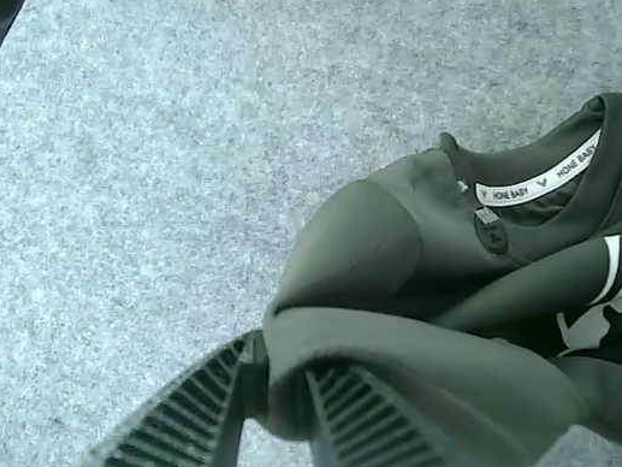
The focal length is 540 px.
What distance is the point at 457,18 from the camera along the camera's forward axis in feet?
1.041

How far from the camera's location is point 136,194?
341 millimetres

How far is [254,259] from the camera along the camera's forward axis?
320mm

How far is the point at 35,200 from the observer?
0.354 m

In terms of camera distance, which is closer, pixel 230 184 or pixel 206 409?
pixel 206 409

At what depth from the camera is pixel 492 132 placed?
30.3 cm

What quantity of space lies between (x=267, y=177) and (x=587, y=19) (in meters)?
0.196

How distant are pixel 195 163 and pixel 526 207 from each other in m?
0.194

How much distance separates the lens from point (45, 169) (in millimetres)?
356

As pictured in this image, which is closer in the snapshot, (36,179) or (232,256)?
(232,256)

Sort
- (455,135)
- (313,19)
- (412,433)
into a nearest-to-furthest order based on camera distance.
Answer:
(412,433), (455,135), (313,19)

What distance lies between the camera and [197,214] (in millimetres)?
331

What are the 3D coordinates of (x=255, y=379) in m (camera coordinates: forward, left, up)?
(0.118, 0.012, -0.032)

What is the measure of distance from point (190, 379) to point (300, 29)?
0.274m

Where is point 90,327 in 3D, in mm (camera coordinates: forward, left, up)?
(333, 136, -58)

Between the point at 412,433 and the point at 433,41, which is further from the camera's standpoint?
the point at 433,41

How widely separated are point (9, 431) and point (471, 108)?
1.106ft

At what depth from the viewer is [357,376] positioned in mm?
112

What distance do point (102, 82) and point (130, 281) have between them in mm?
132

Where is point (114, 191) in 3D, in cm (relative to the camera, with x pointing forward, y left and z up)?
(34.4, 12.4, 2.6)

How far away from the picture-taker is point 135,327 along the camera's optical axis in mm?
328

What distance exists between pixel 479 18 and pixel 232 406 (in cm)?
28.3

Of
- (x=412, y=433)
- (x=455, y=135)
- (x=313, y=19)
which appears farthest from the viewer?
(x=313, y=19)
